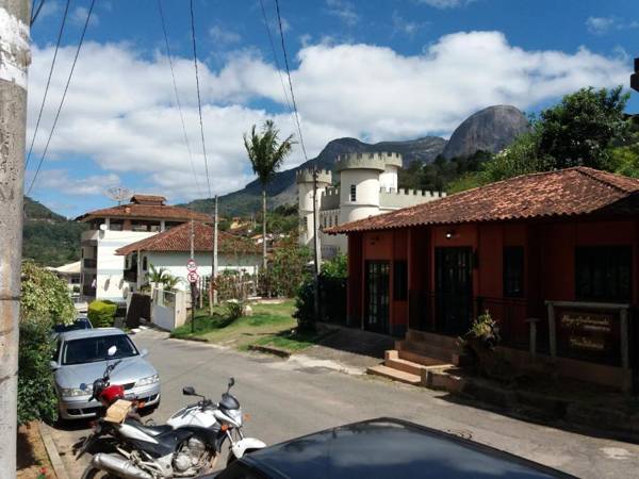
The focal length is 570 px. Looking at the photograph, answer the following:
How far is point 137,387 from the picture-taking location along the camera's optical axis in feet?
31.0

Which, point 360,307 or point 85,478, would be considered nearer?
point 85,478

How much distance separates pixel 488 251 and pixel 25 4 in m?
11.8

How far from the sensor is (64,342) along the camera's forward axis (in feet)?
35.2

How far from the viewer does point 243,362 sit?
16047mm

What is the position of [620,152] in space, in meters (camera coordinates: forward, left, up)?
(32.28, -17.04, 4.92)

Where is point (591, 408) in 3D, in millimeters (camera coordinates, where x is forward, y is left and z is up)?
(8734, -4169, -2586)

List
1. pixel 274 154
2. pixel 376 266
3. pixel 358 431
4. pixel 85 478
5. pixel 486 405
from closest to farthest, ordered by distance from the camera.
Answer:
pixel 358 431, pixel 85 478, pixel 486 405, pixel 376 266, pixel 274 154

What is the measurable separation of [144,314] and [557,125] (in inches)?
1012

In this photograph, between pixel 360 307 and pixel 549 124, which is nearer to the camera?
pixel 360 307

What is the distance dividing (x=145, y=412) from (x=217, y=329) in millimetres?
14426

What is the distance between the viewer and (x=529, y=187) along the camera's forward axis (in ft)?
48.1

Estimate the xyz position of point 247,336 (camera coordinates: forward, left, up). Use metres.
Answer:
(20.78, 2.62, -3.55)

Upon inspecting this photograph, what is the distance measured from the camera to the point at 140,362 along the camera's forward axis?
10.3 metres

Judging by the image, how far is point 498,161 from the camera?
3881 centimetres

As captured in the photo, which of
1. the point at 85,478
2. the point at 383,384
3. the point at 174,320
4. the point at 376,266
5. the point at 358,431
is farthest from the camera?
the point at 174,320

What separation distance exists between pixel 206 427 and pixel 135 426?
72 cm

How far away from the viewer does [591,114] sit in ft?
97.3

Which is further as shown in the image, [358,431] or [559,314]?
[559,314]

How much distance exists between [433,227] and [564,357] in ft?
17.8

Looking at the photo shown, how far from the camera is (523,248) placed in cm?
1261

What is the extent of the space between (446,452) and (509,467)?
32 cm

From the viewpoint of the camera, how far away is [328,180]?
63.8 metres
